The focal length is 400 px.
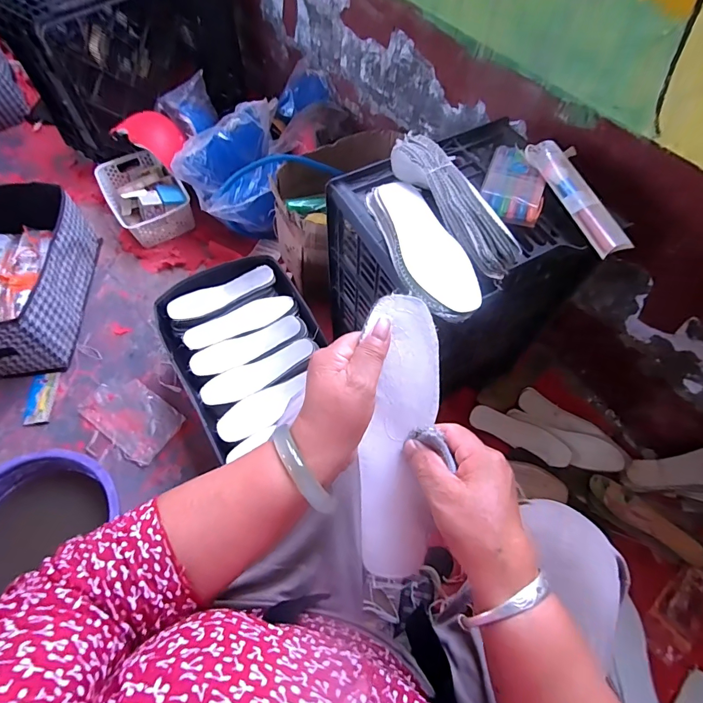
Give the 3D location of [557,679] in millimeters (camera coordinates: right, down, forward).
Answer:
(118, 187, 229)

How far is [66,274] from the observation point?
0.945 meters

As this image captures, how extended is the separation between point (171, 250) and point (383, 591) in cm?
100.2

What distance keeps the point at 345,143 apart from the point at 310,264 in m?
0.312

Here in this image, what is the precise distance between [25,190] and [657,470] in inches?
66.82

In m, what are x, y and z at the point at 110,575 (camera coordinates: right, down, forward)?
(-0.164, 0.152, 0.273)

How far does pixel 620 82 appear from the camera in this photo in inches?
23.00

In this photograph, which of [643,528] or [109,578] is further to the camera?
[643,528]

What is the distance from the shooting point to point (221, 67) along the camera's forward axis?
1420 mm

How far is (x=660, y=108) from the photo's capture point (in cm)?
56.2

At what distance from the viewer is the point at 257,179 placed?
978mm

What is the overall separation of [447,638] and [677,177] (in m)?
0.689

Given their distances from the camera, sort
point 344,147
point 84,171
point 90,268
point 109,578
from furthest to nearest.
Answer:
point 84,171 → point 90,268 → point 344,147 → point 109,578

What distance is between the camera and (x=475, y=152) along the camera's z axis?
2.038ft

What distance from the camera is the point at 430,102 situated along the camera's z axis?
887 mm

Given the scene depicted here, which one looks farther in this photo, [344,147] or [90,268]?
[90,268]

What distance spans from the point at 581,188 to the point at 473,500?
477 mm

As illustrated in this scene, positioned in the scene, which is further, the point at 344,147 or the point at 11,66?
the point at 11,66

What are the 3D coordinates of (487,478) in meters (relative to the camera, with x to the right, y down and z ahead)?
(0.096, 0.090, 0.282)

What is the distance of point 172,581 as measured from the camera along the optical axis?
0.279 metres

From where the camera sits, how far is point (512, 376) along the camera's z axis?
0.912 metres

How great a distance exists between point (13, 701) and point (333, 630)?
22.6cm

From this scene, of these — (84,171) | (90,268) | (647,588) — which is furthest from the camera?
(84,171)
